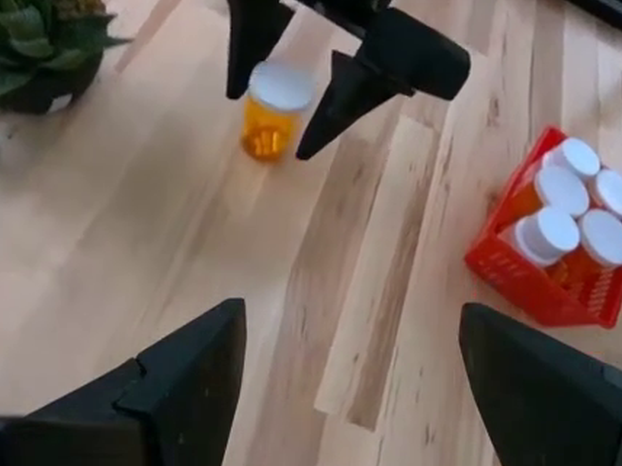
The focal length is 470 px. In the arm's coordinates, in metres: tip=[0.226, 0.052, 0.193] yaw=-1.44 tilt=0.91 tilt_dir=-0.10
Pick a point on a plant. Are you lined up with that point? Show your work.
Plant: at (9, 45)
Going straight down, the gripper lands at: (239, 443)
Offset right in the picture ≈ -0.153 m
Offset up in the picture ≈ 0.185 m
Picture right, in the arm's axes = (cos(yaw), sin(yaw)) = (cos(-1.44), sin(-1.44)) = (0.130, -0.991)
Picture up, in the arm's axes = (-sin(yaw), cos(yaw)) = (0.991, 0.130)
Move = offset right * picture right + offset up * picture up = -0.153 * (0.130, -0.991) + 0.185 * (0.991, 0.130) = (0.163, 0.176) m
New position = tip + move = (0.226, 0.052) + (0.163, 0.176) = (0.389, 0.228) m
Distance to move = sqrt(0.163^2 + 0.176^2) = 0.240 m
Lined up (within 0.02 m)? 0.240 >= 0.02, so no
